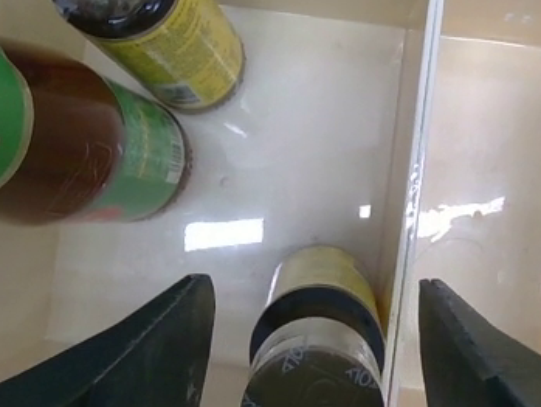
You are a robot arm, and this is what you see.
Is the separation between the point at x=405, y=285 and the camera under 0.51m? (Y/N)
Y

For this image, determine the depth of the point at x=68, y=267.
Its depth is about 28.2cm.

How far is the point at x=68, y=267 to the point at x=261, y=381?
It's about 18.6cm.

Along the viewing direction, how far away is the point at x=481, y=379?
Depth: 8.2cm.

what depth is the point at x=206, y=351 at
Around 14.4cm.

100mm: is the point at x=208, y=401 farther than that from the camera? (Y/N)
Y

